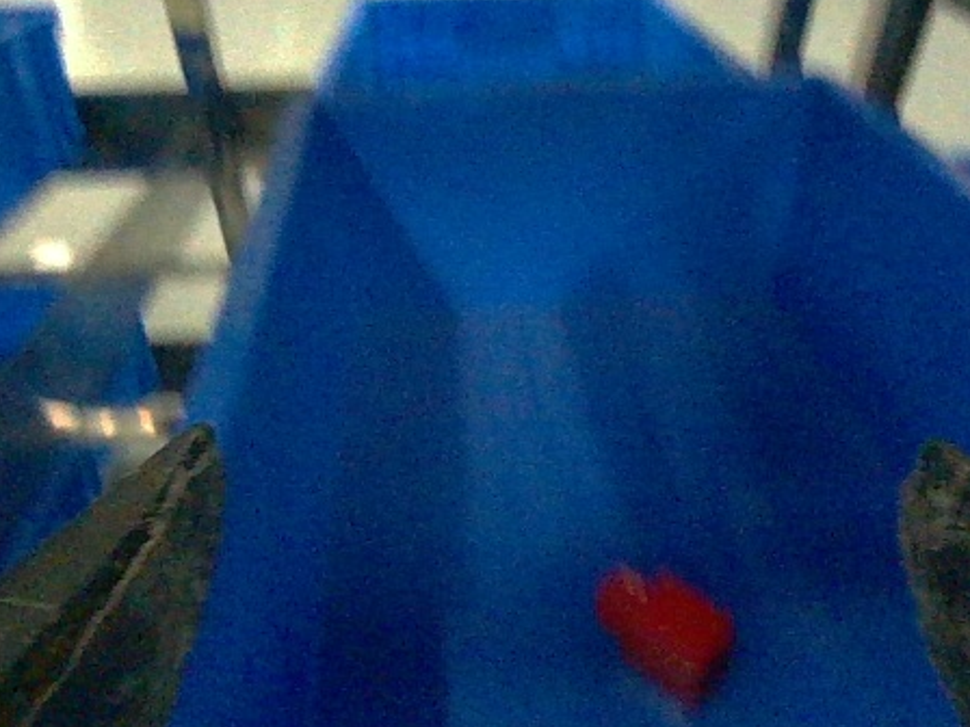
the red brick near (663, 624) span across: 44 millimetres
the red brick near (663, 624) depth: 369 millimetres
